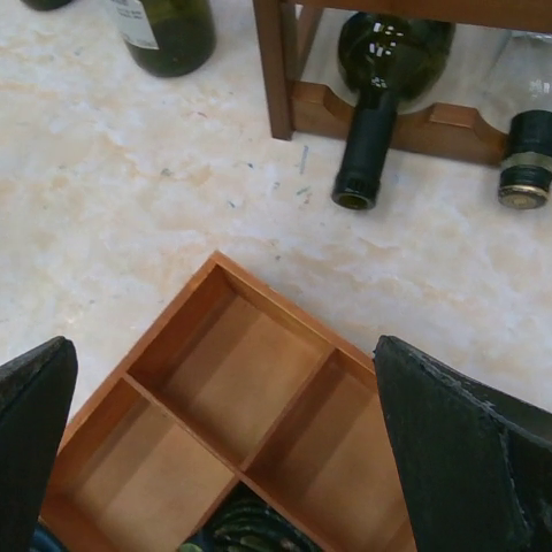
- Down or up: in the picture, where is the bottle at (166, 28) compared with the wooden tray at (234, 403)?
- up
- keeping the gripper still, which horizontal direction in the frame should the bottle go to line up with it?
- right
